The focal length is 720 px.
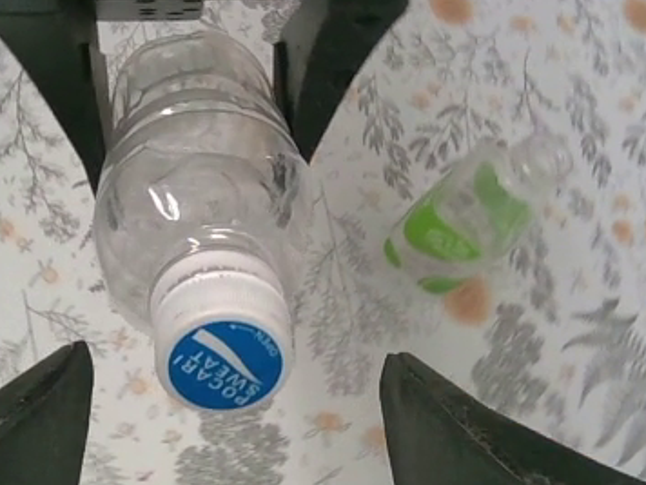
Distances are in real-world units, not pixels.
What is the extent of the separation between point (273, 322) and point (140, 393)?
0.305m

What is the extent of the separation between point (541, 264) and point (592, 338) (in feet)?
0.218

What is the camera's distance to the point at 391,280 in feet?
1.691

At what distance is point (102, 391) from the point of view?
16.47 inches

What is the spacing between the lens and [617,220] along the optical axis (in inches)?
23.92

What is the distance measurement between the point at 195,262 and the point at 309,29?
3.70 inches

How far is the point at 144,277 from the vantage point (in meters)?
0.169

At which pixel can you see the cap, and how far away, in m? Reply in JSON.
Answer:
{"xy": [222, 356], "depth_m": 0.146}

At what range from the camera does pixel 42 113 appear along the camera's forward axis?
47.0 cm

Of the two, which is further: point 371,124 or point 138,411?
point 371,124

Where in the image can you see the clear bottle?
(198,215)

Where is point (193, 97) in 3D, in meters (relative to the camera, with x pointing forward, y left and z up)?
(0.201, 0.037, 0.041)

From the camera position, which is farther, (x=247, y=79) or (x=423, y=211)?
(x=423, y=211)

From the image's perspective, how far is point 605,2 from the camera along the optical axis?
0.701m

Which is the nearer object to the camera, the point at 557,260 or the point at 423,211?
the point at 423,211

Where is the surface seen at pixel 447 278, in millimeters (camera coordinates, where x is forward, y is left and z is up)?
(468, -78, -24)

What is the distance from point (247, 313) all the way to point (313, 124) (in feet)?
0.370

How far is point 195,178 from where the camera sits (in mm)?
172

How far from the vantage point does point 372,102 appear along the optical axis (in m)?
0.567
